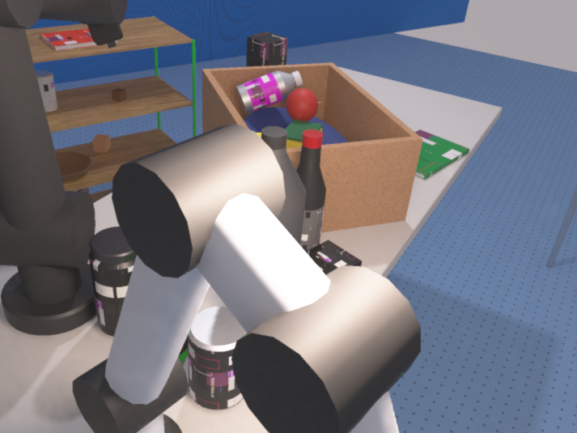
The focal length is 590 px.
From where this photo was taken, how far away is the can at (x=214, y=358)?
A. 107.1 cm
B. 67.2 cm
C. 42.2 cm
B.
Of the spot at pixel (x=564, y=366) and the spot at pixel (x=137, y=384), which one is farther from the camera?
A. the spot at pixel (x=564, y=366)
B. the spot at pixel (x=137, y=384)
A.
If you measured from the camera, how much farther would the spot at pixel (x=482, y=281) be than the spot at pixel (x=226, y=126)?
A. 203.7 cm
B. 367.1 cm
A.
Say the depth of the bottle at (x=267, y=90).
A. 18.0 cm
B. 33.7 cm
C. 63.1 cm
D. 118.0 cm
D.
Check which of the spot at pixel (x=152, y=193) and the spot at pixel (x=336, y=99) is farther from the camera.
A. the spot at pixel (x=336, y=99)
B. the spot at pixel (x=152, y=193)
A.
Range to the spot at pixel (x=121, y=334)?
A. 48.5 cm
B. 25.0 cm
A.
